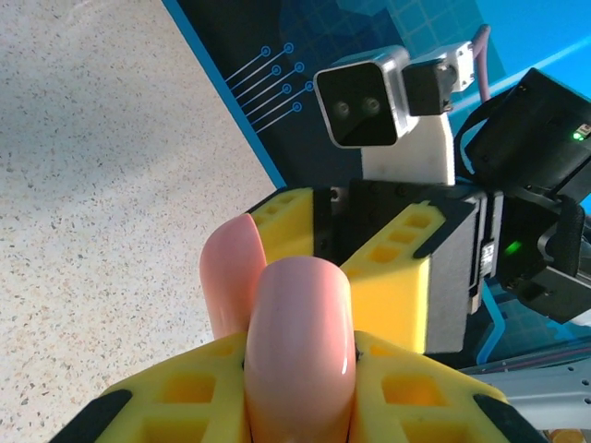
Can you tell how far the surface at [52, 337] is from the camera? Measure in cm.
25.6cm
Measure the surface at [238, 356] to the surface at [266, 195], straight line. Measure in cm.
54.8cm
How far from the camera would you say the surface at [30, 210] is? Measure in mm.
279mm
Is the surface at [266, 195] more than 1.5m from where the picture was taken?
no
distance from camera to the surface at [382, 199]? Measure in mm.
183mm
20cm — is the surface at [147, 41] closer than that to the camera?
no
